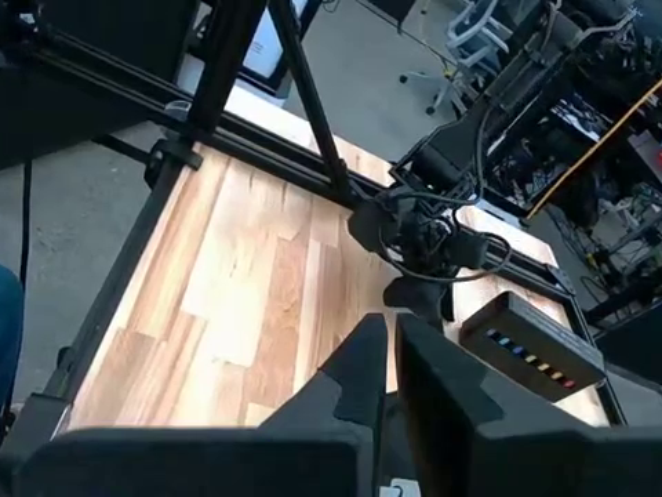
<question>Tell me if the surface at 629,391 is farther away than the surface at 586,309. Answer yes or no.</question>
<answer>No</answer>
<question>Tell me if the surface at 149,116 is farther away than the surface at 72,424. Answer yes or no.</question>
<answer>Yes</answer>
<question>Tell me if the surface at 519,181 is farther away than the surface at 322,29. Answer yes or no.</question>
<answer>No</answer>
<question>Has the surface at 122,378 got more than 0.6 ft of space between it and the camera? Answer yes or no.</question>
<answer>Yes</answer>
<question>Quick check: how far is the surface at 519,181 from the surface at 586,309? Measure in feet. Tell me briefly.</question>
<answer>They're about 3 ft apart.</answer>
